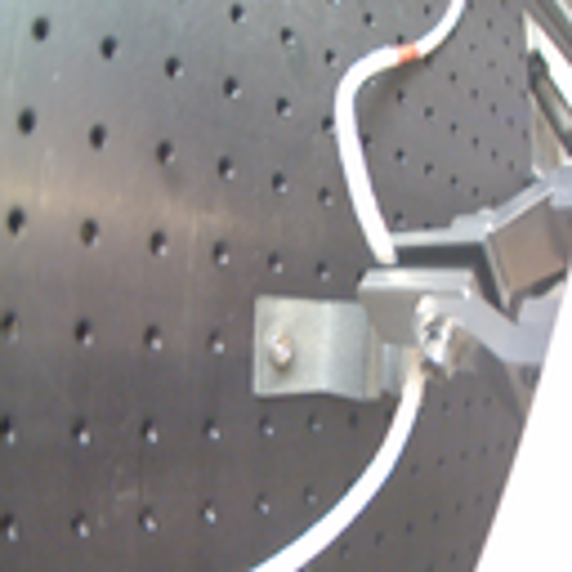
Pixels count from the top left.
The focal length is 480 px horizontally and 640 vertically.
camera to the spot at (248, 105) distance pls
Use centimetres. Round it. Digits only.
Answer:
18
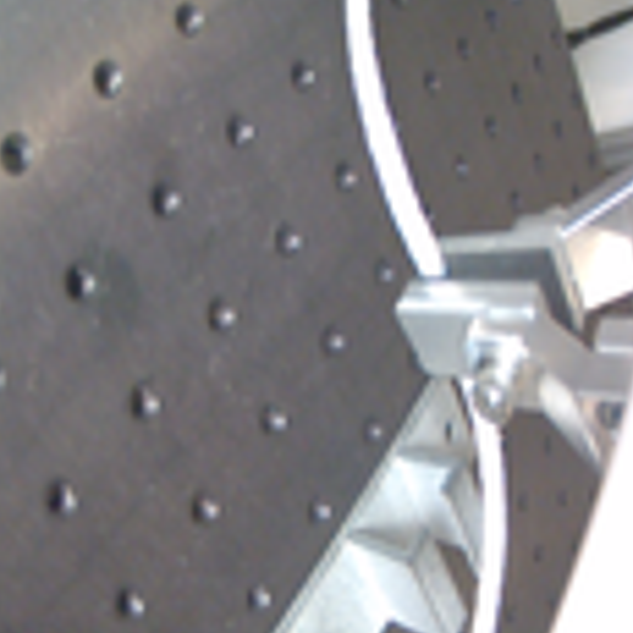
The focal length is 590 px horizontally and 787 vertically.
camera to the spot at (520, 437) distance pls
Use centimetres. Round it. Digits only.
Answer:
21
